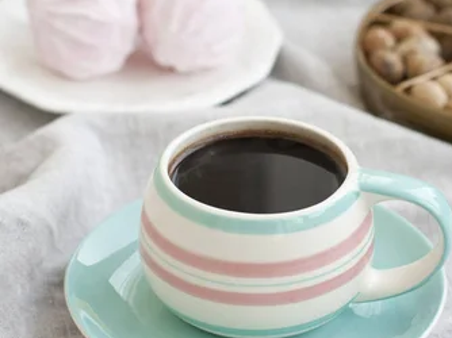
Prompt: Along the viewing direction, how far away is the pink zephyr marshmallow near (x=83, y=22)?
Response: 96.7 cm

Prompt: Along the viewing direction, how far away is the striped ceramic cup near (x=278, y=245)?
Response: 75.7 cm

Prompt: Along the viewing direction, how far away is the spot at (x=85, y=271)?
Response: 81.4 cm

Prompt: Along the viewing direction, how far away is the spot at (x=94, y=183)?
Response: 90.2 cm

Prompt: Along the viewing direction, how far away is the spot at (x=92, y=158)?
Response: 91.3 cm

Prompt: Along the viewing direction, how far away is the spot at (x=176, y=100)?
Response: 96.9 cm

